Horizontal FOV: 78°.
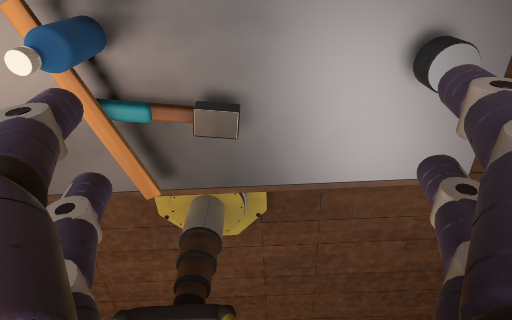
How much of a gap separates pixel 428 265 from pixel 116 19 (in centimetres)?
209.4

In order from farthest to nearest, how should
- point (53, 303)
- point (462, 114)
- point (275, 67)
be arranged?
point (275, 67)
point (462, 114)
point (53, 303)

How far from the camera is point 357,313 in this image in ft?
7.111

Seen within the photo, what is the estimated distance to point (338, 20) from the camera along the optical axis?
507 mm

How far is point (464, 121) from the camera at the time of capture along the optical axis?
0.480 ft

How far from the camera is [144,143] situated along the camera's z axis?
61.8cm

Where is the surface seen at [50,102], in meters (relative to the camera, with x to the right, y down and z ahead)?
(-0.108, -0.030, 0.166)

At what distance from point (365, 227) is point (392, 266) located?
1.278 ft

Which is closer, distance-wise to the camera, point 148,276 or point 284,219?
point 284,219

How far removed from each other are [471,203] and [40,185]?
7.66 inches

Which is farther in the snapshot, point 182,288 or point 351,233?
point 351,233

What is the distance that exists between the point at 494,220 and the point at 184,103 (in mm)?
547

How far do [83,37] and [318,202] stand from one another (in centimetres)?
140.3

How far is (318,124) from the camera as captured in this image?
1.970ft

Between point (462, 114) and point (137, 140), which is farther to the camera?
point (137, 140)

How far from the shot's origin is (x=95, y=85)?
1.829 feet

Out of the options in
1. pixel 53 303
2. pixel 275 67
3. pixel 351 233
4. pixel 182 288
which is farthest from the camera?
pixel 351 233

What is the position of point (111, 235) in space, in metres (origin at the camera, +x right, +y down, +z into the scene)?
(-0.809, 0.423, 1.772)

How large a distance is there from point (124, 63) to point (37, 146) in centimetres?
46.0

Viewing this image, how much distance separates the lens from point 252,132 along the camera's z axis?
608mm

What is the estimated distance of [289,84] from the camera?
0.560 meters

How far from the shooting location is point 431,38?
522 millimetres

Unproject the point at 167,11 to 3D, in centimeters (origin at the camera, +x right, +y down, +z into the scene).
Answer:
(-13.9, -23.4, 49.8)
